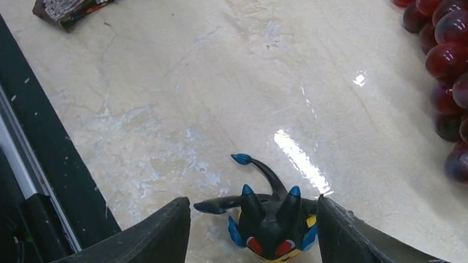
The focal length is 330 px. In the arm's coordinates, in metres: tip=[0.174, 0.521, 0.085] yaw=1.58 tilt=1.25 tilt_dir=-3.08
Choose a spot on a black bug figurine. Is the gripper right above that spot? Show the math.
Black bug figurine: pixel (276, 226)
Where the gripper would land: (254, 208)
Gap right in the picture ≈ 0.010 m
Gap up in the picture ≈ -0.008 m
Picture right, in the arm's axes = (cos(yaw), sin(yaw)) = (cos(1.58), sin(1.58)) = (-0.009, 1.000)
Picture up, in the arm's axes = (-sin(yaw), cos(yaw)) = (-1.000, -0.009)
Move = gap right · picture right + gap up · picture up = 0.010 · (-0.009, 1.000) + (-0.008) · (-1.000, -0.009) = (0.008, 0.010) m
New position = tip + move = (0.174, 0.521) + (0.008, 0.010) = (0.182, 0.531) m
Length of the move = √(0.008² + 0.010²) = 0.013 m
Lined up (within 0.02 m)? 0.013 < 0.02, so yes
